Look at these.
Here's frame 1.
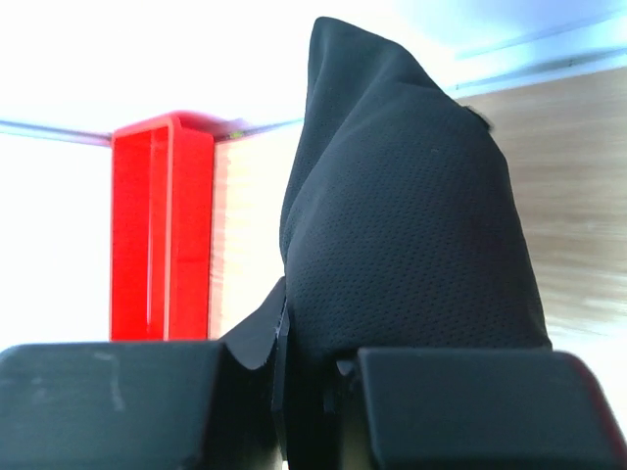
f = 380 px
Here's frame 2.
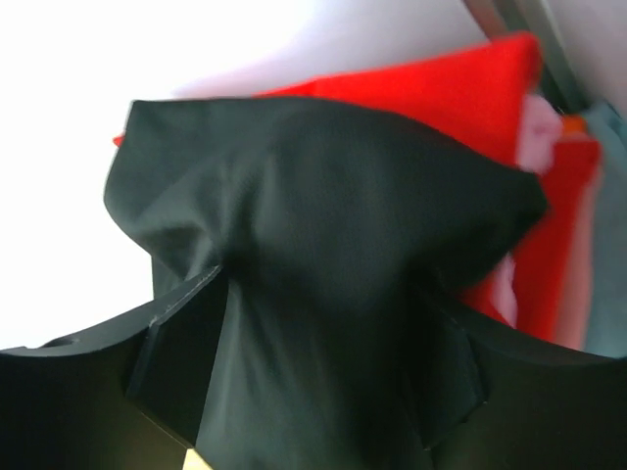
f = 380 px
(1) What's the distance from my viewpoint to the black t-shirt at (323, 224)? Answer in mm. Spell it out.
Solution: One hundred sixteen millimetres.
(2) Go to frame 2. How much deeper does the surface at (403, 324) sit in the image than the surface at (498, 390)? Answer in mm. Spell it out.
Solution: Forty-three millimetres.
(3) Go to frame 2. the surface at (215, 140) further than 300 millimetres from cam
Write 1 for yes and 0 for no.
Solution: 0
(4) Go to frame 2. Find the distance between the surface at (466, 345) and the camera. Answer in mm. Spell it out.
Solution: Eighty-four millimetres.
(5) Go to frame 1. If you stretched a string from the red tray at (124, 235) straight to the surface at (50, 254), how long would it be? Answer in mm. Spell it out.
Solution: One hundred thirty-three millimetres.
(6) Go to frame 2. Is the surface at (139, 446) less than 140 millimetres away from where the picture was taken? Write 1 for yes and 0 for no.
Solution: 1
